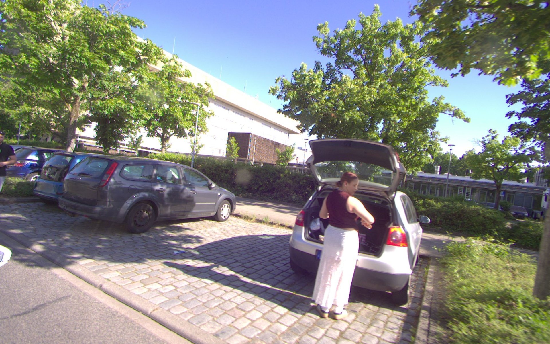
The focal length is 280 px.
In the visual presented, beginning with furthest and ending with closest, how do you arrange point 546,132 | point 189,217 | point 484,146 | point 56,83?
1. point 484,146
2. point 546,132
3. point 56,83
4. point 189,217

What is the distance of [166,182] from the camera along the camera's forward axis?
6.70 meters

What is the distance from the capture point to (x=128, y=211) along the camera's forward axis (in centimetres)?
554

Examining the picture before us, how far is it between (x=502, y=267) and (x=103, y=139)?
27.8 m

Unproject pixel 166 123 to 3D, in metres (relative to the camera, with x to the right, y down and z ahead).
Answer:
(-7.42, -3.68, 19.20)

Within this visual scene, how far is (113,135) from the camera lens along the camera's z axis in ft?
80.3

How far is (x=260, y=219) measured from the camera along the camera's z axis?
8866 mm

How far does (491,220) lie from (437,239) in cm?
255

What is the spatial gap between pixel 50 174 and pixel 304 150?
93.4ft

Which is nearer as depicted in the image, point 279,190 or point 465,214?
point 465,214

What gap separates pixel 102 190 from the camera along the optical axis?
517 centimetres

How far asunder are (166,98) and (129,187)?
53.4 ft

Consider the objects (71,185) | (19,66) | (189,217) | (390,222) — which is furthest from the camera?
(19,66)

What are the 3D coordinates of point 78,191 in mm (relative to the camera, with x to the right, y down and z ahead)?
(-3713, 202, 5309)

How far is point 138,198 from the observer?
5.63 m

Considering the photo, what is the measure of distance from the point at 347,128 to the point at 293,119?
3187 mm

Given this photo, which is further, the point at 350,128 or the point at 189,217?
the point at 350,128

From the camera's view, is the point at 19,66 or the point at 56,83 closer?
the point at 56,83

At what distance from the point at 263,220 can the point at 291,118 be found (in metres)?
7.12

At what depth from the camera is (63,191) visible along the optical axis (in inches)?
228

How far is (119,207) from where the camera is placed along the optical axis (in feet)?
17.6

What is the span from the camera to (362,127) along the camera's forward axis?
10631 millimetres

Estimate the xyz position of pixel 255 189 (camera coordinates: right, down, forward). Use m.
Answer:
(-1.08, 0.49, 14.46)
